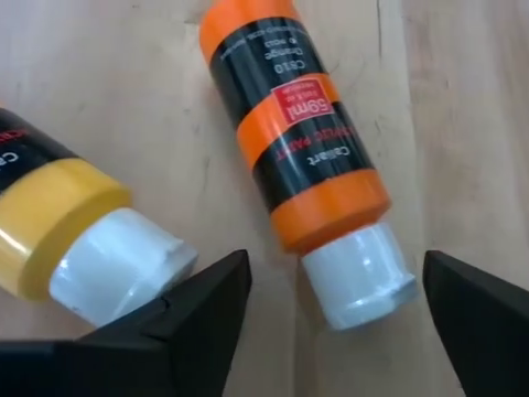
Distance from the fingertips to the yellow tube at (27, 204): 79 mm.
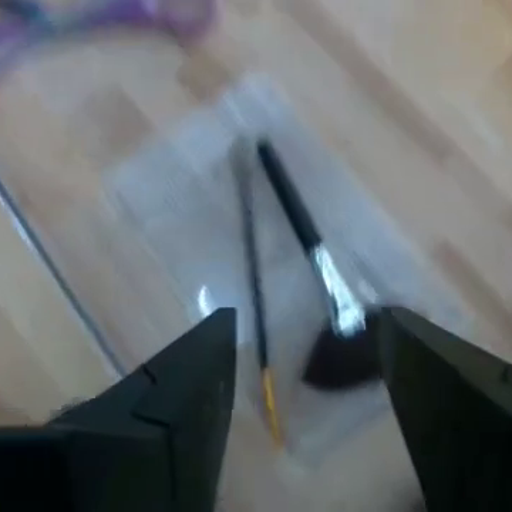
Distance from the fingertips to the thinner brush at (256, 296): 152 mm.
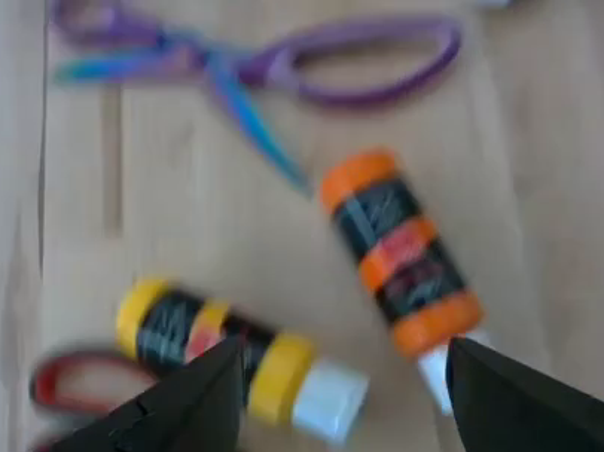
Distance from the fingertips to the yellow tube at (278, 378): 68 mm.
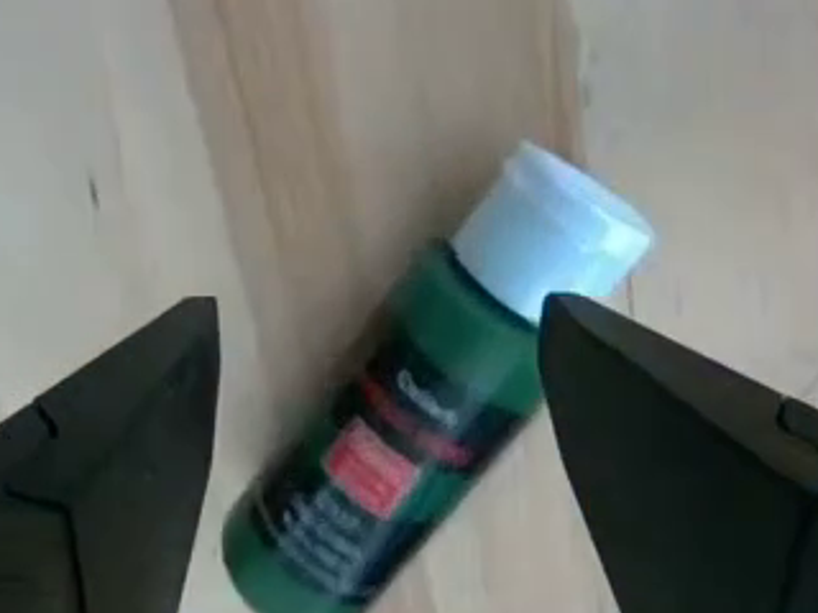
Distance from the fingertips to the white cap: 36 mm.
